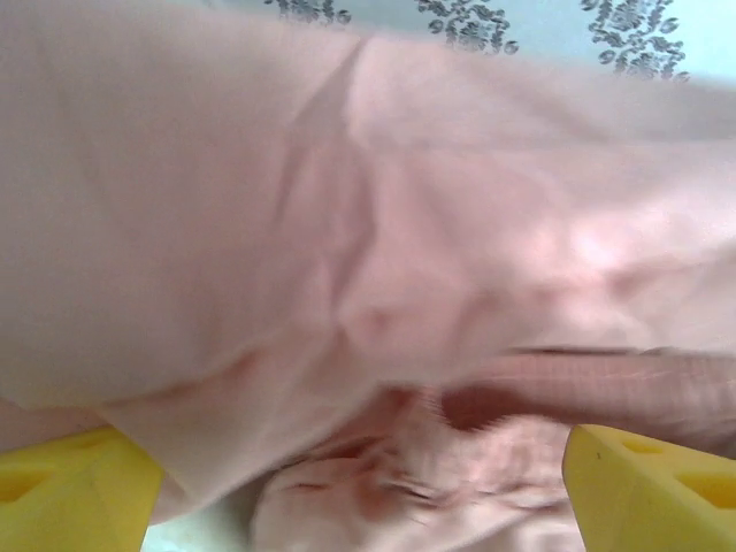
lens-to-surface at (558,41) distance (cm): 46
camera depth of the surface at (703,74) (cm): 46
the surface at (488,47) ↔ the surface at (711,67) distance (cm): 22
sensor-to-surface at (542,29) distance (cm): 45
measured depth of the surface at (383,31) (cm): 48
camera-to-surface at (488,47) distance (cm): 47
